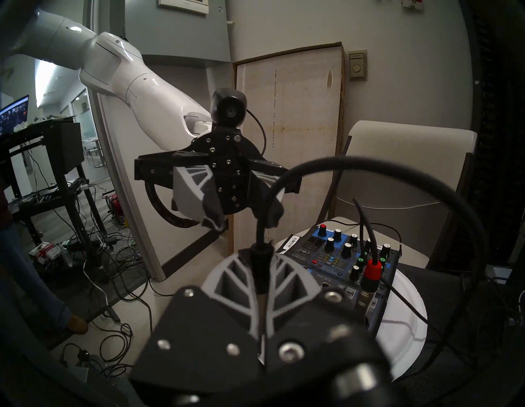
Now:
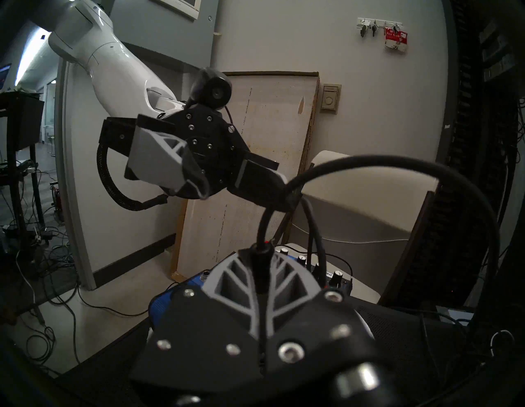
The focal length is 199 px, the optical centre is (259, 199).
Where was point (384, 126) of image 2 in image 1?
[417, 86]
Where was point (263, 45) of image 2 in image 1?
[279, 24]
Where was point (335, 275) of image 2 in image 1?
[384, 247]
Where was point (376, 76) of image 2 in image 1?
[400, 37]
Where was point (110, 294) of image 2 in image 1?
[178, 282]
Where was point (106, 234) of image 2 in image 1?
[168, 230]
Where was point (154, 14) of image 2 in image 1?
[167, 20]
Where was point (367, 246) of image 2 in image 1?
[414, 211]
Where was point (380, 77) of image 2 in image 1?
[404, 37]
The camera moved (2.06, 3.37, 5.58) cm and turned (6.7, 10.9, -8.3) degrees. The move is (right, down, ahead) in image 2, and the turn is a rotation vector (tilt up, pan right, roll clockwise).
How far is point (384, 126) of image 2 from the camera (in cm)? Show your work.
In image 1: (417, 86)
Lens distortion: too large to triangulate
Depth by eye: about 87.9 cm
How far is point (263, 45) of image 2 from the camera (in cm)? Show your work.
In image 1: (279, 24)
Lens distortion: too large to triangulate
Depth by eye: about 102.5 cm
